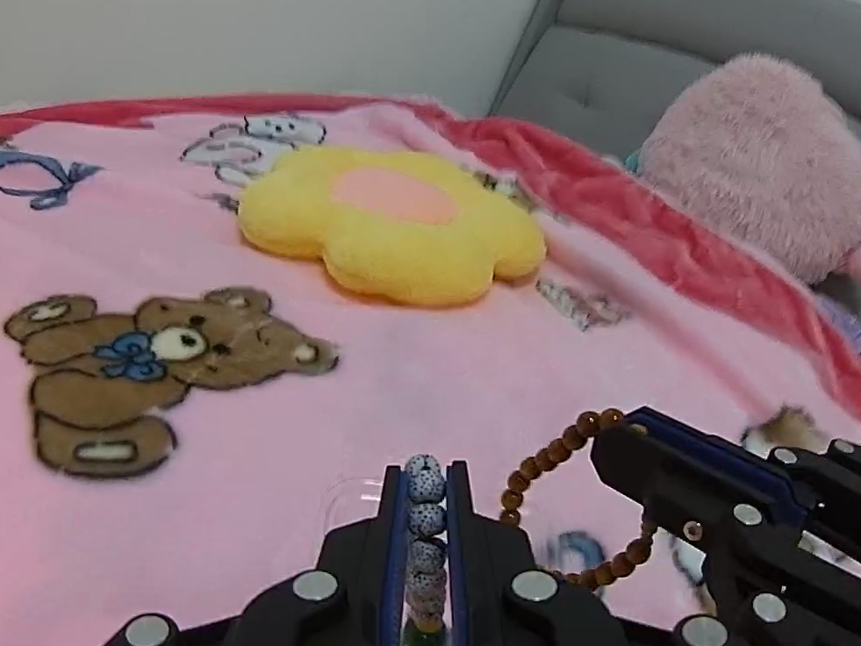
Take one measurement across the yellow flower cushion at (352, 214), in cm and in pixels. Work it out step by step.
True span ≈ 31.7 cm
Endpoints: (244, 190), (544, 258)
Apparent span = √((544 - 244)² + (258 - 190)²) = 308 px
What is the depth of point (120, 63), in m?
0.857
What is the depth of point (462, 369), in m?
0.392
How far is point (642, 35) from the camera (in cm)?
100.4
